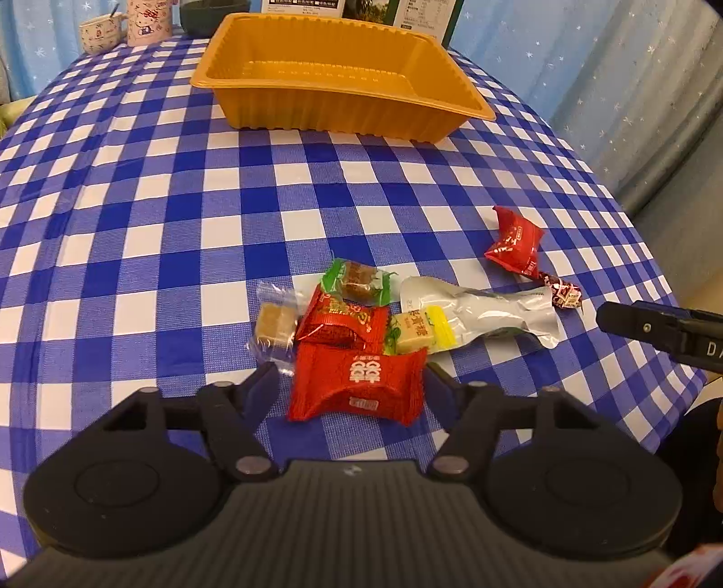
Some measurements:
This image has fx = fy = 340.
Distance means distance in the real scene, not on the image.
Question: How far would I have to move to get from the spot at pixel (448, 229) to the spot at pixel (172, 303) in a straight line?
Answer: They're about 0.203 m apart.

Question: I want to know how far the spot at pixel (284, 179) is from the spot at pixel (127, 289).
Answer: I get 0.140 m.

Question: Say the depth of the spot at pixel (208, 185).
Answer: Maybe 0.228 m.

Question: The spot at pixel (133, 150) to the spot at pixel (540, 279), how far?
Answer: About 0.355 m, straight-line.

